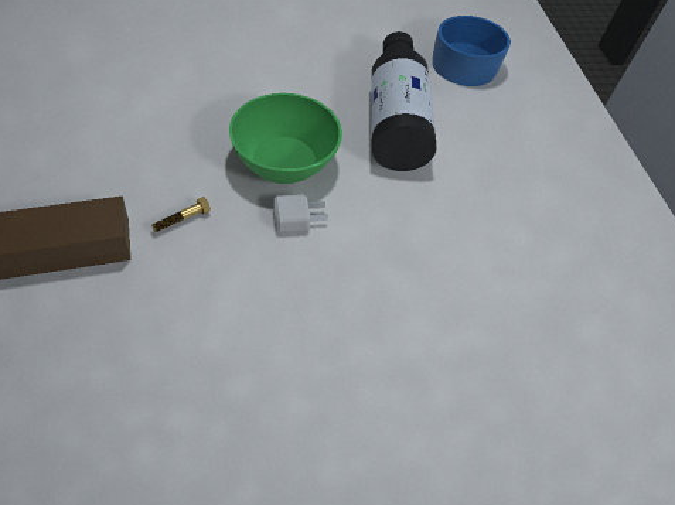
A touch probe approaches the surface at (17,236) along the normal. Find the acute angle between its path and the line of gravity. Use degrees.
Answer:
0°.
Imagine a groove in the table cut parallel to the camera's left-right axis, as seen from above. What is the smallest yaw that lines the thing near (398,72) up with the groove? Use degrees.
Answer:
88°.
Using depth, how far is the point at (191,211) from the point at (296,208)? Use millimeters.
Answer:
82 millimetres.
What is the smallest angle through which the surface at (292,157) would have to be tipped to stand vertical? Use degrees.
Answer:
90°.
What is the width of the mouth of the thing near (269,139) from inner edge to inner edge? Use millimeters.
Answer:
88 millimetres.
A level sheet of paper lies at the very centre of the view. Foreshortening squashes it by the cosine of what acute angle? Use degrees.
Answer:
36°.
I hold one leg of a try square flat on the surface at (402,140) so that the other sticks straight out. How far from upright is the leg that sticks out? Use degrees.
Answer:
90°.
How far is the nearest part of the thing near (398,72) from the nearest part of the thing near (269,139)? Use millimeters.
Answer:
27 millimetres.
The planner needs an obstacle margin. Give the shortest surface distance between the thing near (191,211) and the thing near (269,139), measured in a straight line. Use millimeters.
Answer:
42 millimetres.
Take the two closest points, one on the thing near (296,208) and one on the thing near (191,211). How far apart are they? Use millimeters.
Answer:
50 millimetres.
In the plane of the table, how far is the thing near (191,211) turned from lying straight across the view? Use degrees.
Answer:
37°.
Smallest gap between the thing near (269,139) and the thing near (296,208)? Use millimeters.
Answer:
13 millimetres.
